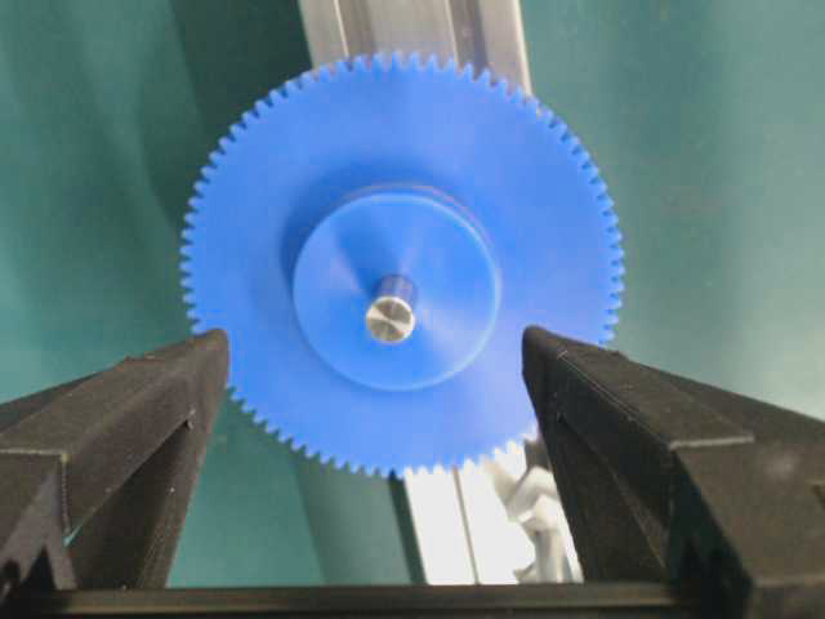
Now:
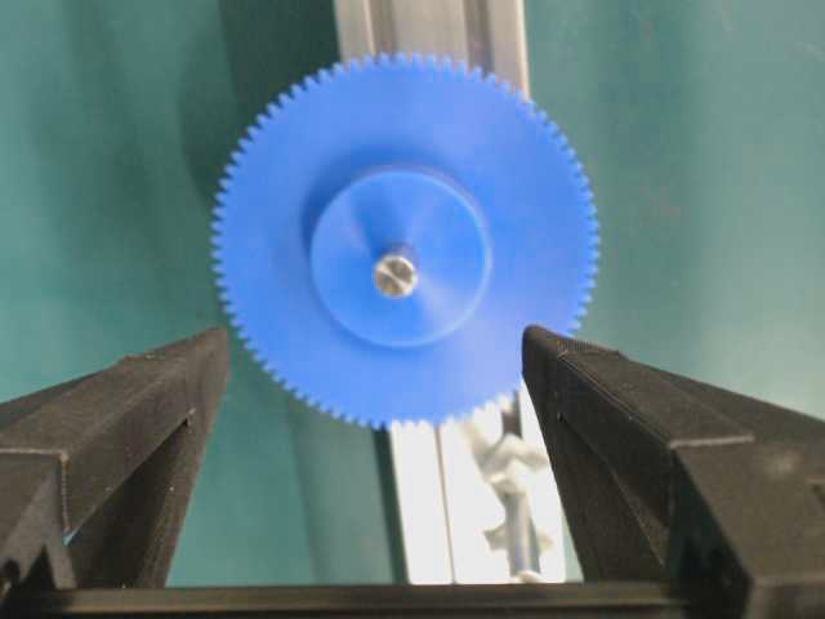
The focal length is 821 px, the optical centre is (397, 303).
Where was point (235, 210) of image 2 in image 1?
[203, 246]
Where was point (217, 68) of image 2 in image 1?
[176, 76]
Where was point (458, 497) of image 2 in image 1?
[478, 536]
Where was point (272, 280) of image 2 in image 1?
[252, 322]
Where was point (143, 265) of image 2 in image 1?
[114, 299]
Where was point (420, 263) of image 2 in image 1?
[418, 297]
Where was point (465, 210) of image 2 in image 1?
[467, 233]
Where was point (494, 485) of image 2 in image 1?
[523, 524]
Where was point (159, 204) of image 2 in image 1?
[125, 232]
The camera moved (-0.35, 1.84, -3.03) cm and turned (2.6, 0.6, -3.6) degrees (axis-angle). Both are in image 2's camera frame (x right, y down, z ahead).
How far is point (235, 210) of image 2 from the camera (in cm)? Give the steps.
In image 1: (203, 246)
Lens distortion: small
With the camera's turn undone = (203, 246) rotated by (-2.6, -0.6, 3.6) degrees = (197, 271)
Disparity in y = 271 - 210 = 61 px
Pixels from centre = 271 - 303 = -32 px
Depth = (focal length * move down - pixels from centre * move ahead) / disparity = (821 * 1.84 - (-32) * (-3.03)) / 61 = (1510.64 - 96.96) / 61 = 1413.68 / 61 = 23.2 cm
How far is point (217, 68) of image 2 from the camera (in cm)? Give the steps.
In image 1: (176, 76)
Lens distortion: small
With the camera's turn undone = (176, 76) rotated by (-2.6, -0.6, 3.6) degrees = (183, 102)
Disparity in x = 183 - 217 = -34 px
Pixels from centre = 183 - 397 = -214 px
Depth = (focal length * move right - pixels from centre * move ahead) / disparity = (821 * (-0.35) - (-214) * (-3.03)) / (-34) = (-287.35 - 648.42) / (-34) = -935.77 / (-34) = 27.5 cm
